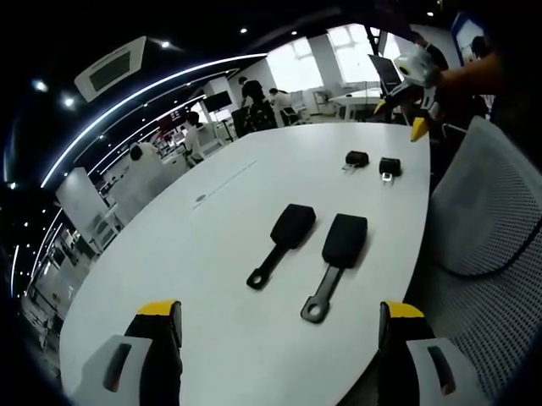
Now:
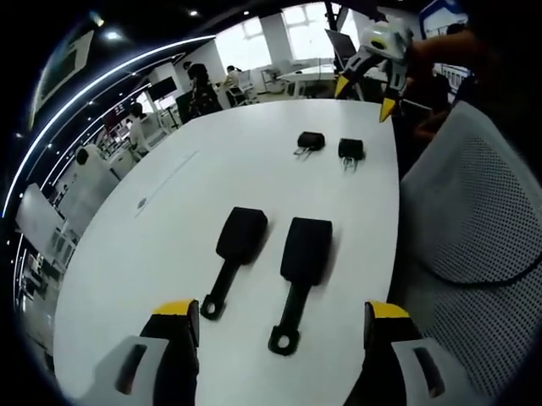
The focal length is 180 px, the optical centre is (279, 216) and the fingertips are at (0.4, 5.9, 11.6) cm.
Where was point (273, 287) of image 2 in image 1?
[314, 266]
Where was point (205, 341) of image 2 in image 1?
[246, 306]
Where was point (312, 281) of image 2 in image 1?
[347, 264]
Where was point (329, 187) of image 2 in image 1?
[369, 196]
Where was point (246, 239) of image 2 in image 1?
[296, 229]
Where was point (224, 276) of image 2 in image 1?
[274, 256]
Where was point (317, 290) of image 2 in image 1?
[350, 272]
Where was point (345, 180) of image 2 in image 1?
[383, 192]
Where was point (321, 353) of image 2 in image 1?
[346, 325]
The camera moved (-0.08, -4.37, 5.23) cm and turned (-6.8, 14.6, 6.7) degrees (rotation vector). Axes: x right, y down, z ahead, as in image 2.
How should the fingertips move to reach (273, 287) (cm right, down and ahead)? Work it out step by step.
Same point in image 1: (314, 266)
Lens distortion: small
Corrected for the turn = (314, 266) rotated by (6.8, -14.6, -6.7) degrees = (272, 241)
Disparity in y = 241 − 287 = -46 px
Pixels from centre = 241 − 216 = 25 px
Depth = (focal length × move down − pixels from centre × move ahead) / disparity = (180 × (-4.37) − 25 × 5.23) / (-46) = (-786.6 − 130.75) / (-46) = -917.35 / (-46) = 19.9 cm
Right of the camera ≈ -0.6 cm
Down from the camera ≈ 8.4 cm
From the fingertips = (right, down, depth) − fingertips = (-0.6, 8.4, 19.9) − (0.4, 5.9, 11.6) = (-1.0, 2.5, 8.3) cm
Would closing now pinch that exact spot? no
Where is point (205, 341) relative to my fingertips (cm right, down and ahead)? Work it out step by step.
Same point in image 1: (246, 306)
Lens distortion: too large to triangulate
Depth by eye ≈ 16.5 cm
Right of the camera ≈ -9.0 cm
Down from the camera ≈ 15.2 cm
From the fingertips = (right, down, depth) − fingertips = (-9.0, 15.2, 16.5) − (0.4, 5.9, 11.6) = (-9.4, 9.3, 4.9) cm
Would closing now pinch that exact spot? no
